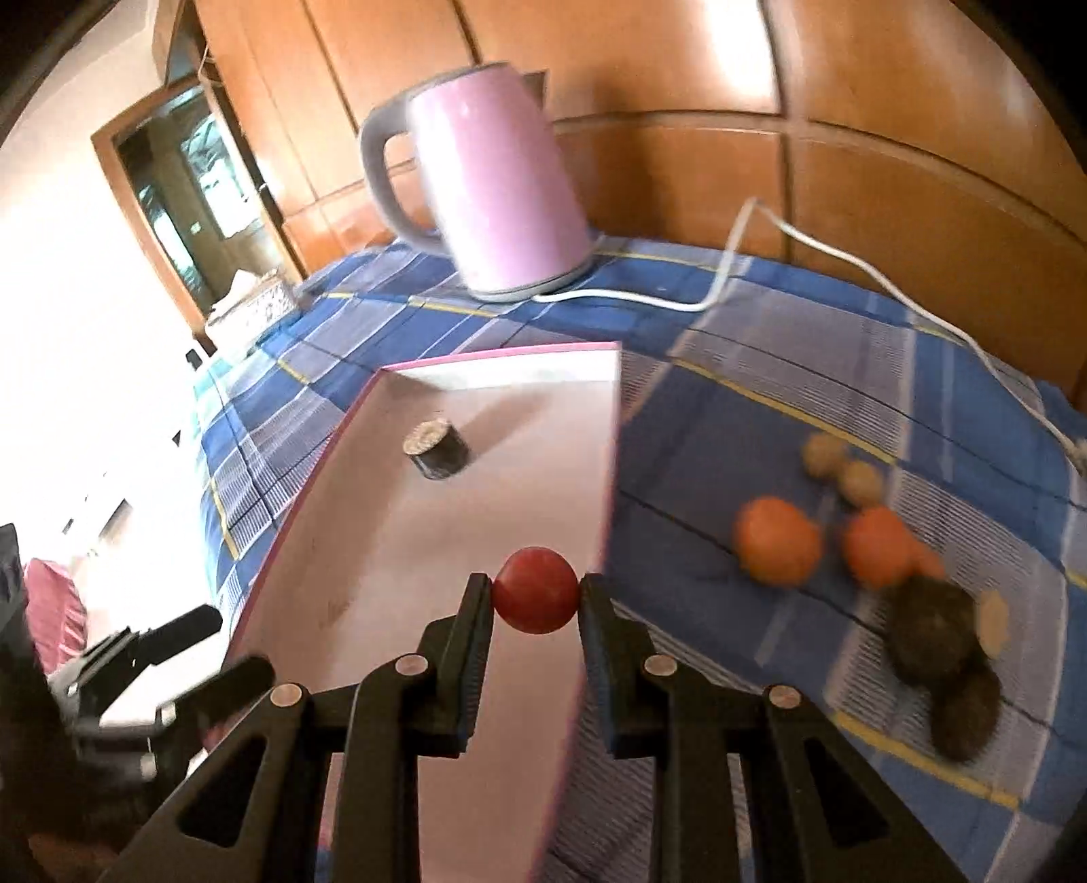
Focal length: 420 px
Left/right direction to push the cloth near (726, 390) to the small round red fruit near (537, 596): left.
toward the small round red fruit near (537, 596), the camera-relative depth direction for the cloth near (726, 390): closer
Toward the cloth near (726, 390), the small round red fruit near (537, 596) must move in the image in this vertical direction: up.
